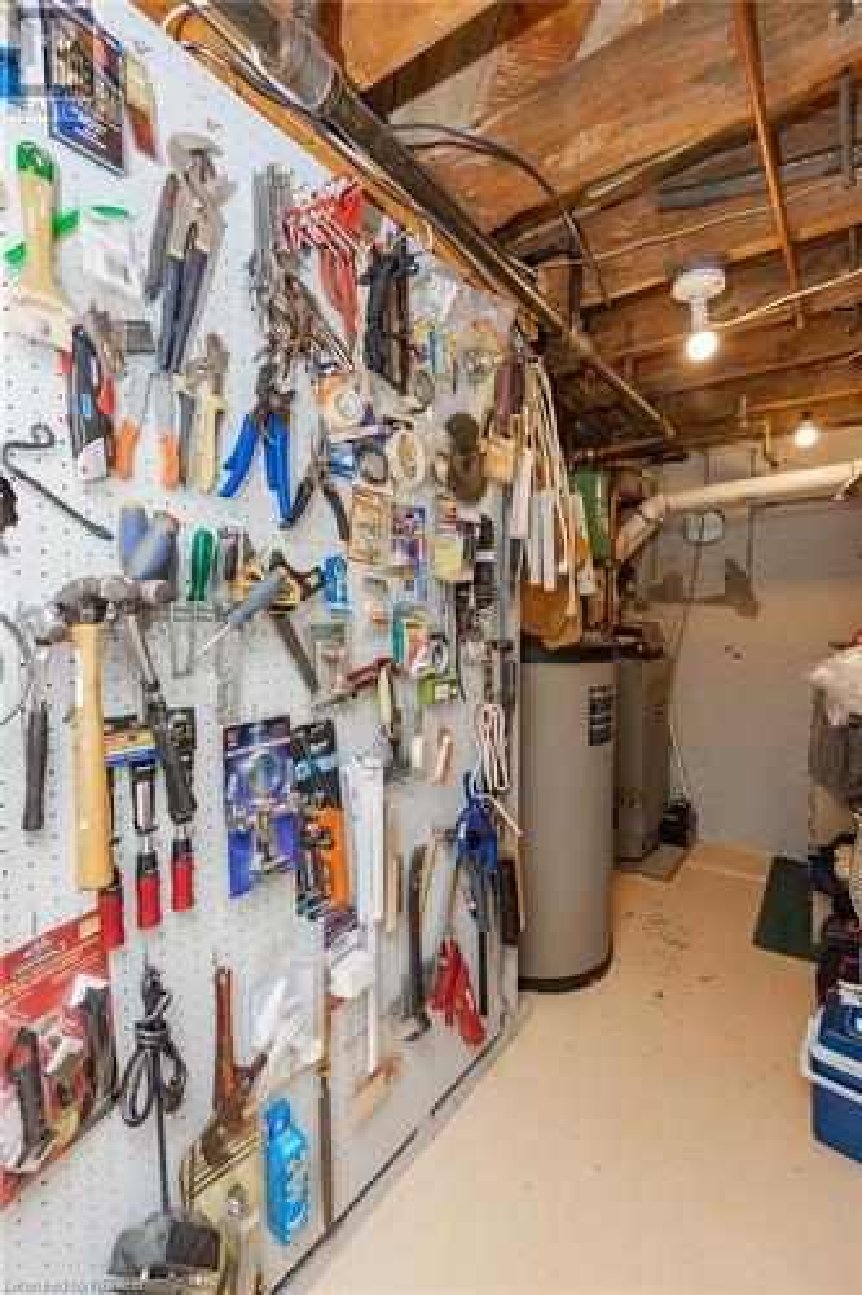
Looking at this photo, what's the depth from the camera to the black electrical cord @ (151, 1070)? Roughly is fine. Around 94 centimeters.
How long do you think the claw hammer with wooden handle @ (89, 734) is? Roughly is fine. Around 33 centimeters.
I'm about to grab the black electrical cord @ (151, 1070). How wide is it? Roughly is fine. Around 8 centimeters.
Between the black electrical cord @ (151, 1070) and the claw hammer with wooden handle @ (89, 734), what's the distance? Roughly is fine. Around 44 centimeters.
